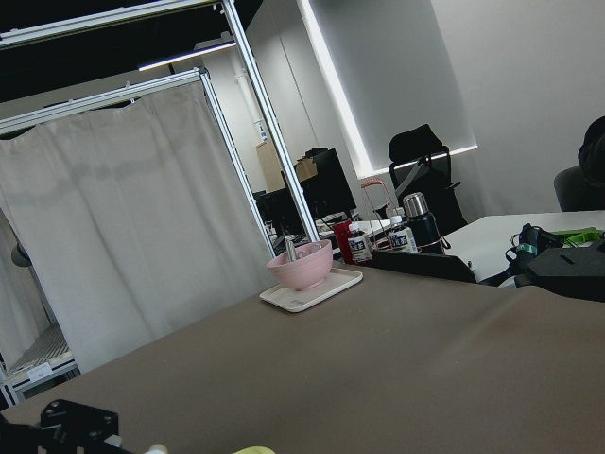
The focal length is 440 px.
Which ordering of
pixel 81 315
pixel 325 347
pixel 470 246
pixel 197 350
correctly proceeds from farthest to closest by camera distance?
pixel 81 315, pixel 470 246, pixel 197 350, pixel 325 347

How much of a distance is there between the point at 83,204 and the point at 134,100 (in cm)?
49.3

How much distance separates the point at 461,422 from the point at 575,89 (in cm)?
261.6

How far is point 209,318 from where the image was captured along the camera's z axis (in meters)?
1.31

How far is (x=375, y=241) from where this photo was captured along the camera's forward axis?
1.33m

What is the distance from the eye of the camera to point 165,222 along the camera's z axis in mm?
1884

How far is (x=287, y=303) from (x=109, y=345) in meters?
1.02

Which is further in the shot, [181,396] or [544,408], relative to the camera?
[181,396]

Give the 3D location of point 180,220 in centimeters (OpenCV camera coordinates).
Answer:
(-53.8, -2.1, 190.4)

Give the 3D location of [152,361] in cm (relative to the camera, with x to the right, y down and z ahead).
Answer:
(-37.9, 34.2, 109.8)

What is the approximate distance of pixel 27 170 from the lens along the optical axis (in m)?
1.70

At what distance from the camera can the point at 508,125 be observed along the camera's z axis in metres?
2.94

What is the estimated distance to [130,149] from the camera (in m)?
1.85

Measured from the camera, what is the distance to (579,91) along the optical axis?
8.037 feet

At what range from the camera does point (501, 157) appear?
3084 millimetres

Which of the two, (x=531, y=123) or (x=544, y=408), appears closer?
(x=544, y=408)

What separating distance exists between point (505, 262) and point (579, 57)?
187.3cm

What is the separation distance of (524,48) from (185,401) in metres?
2.79

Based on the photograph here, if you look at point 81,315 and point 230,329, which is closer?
point 230,329

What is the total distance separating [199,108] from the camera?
1.96 m

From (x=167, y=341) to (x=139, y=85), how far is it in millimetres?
1151

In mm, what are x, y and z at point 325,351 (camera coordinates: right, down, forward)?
(39, 225, 782)

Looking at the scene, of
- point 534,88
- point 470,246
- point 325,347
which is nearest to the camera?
point 325,347
